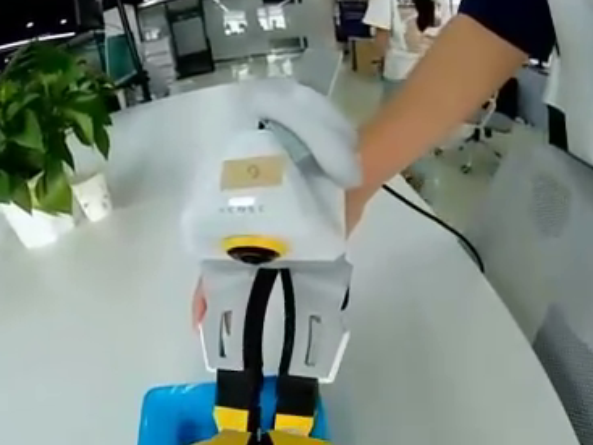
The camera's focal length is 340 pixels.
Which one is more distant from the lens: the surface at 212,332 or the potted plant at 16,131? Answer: The potted plant at 16,131, I'd say.
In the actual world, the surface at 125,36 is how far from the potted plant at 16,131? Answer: Approximately 139.6 cm.
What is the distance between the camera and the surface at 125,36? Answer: 136.2 cm.
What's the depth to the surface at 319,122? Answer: Looks like 13.8 cm.
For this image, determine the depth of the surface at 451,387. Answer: About 24.2 cm from the camera.
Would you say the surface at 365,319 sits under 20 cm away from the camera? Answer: No.
